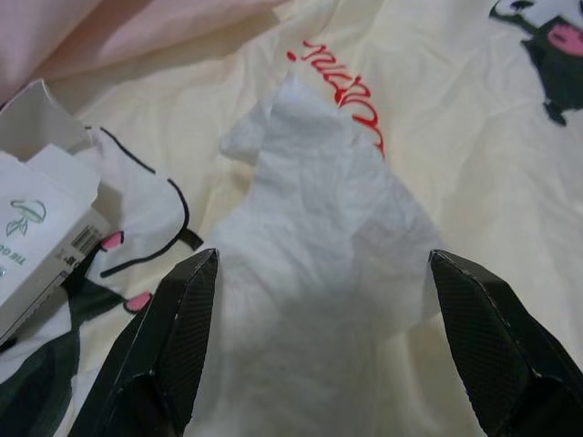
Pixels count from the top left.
- point-to-point distance the crumpled white tissue at pixel [320, 219]–the spot at pixel [187, 111]: 10.4 centimetres
- 3D distance between the spot at pixel [35, 106] and the spot at pixel [29, 332]: 8.9 centimetres
- depth reading for the spot at pixel [35, 106]: 14.9 centimetres
